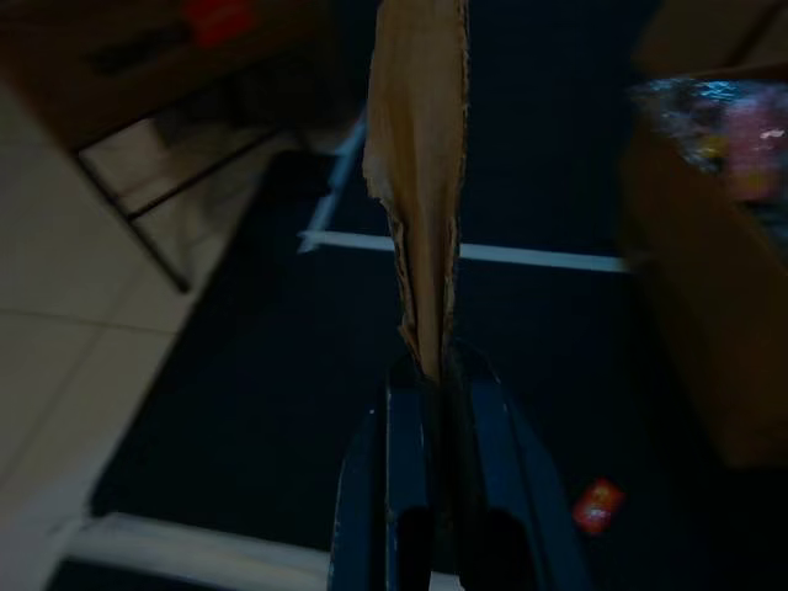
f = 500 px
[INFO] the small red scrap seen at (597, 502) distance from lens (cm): 69.7
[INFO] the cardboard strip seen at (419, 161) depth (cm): 9.6
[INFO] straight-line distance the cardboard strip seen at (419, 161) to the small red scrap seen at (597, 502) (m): 0.736
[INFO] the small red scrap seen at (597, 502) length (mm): 78
